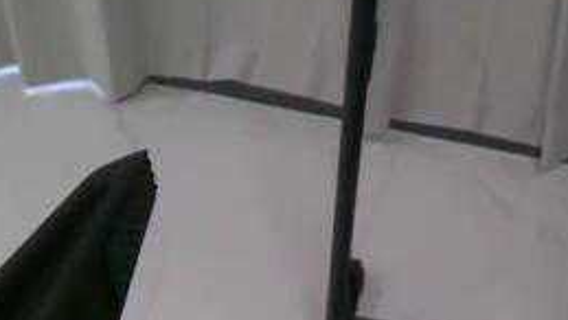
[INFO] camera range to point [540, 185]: 1.40 metres
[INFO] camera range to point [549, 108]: 1.40 metres
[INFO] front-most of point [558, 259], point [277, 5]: point [558, 259]
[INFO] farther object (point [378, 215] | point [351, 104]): point [378, 215]
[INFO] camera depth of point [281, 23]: 1.57 metres
